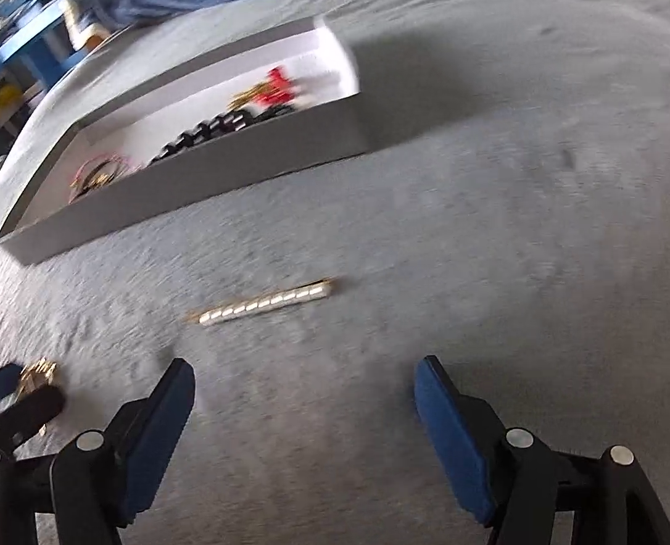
[request] quick q: point column 345, row 13 farther from cam than point column 141, row 115?
[reply] yes
[request] Estimate the true distance between point column 345, row 13 and point column 184, row 38. [mm]
[reply] 328
[request] Give me the range from the camera to point column 289, row 103. [mm]
[reply] 258
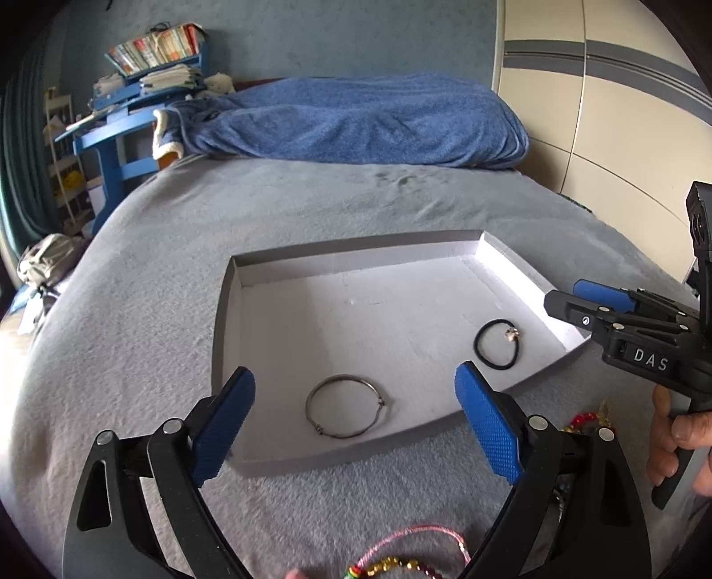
[request] quick q: point column 206, row 108 farther from cam than point column 469, row 209?
[reply] yes
[request] Estimate the true distance between point column 233, row 275 and point column 469, row 209. [mm]
[reply] 440
[request] Give me the range from the camera to point column 301, row 85. [mm]
[reply] 859
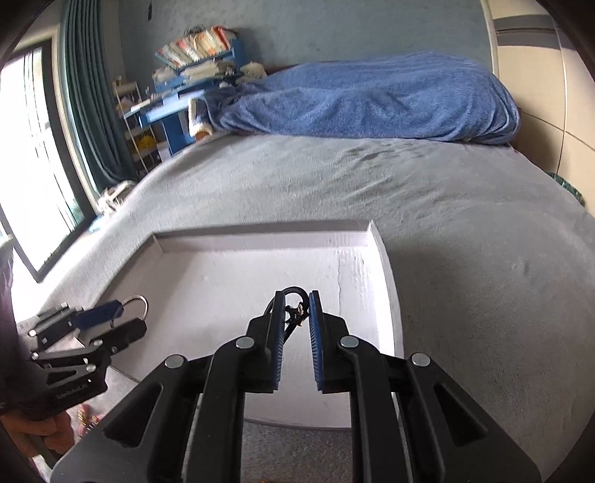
[request] quick q: point column 129, row 106 farther from cam than point column 280, row 319?
[reply] yes
[request] Estimate the true distance between point column 383, row 69 and point column 101, row 194. [mm]
[reply] 2054
[request] Give me the range from the camera to point column 101, row 194. [mm]
[reply] 1316
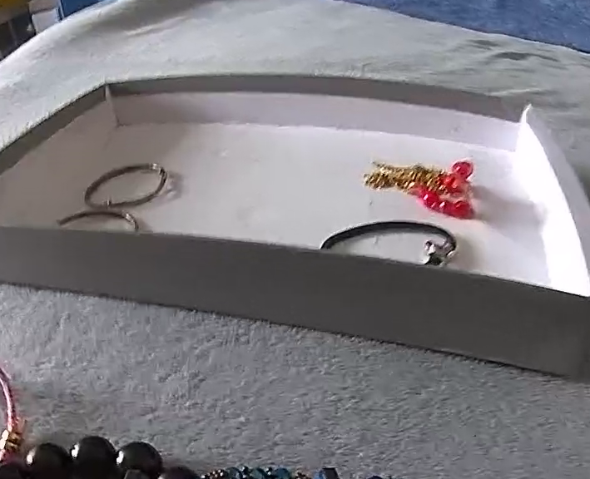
[request] quick q: point column 455, row 84 farther from cam than point column 47, row 17?
[reply] no
[request] Estimate the true distance between point column 138, row 61 and point column 180, row 264. [mm]
[reply] 437
[request] Give me the range from the camera to point column 511, row 343. [mm]
[reply] 161
